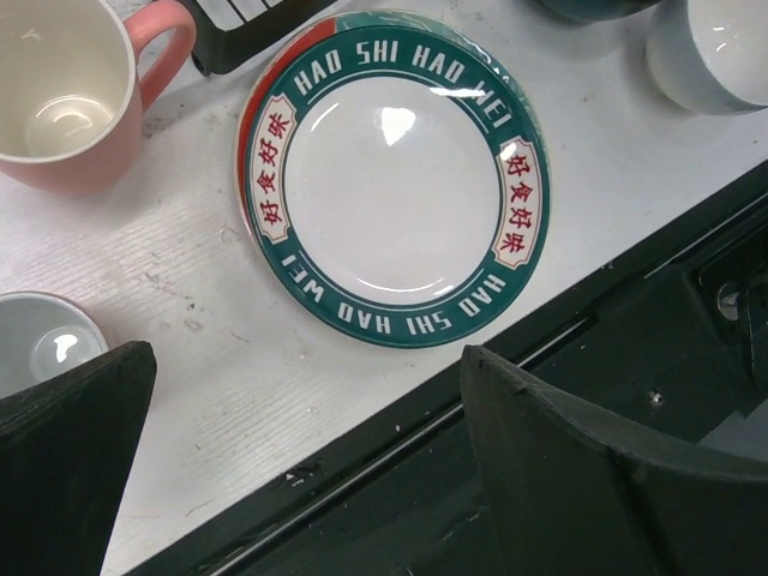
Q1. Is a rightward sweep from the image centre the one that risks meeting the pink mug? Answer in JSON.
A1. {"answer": "no"}

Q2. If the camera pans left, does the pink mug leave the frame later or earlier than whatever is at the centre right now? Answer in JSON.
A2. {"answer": "later"}

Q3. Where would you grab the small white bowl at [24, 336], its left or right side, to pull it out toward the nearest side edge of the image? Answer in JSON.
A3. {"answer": "left"}

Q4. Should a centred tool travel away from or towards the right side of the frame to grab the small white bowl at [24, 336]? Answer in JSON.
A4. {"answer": "away from"}

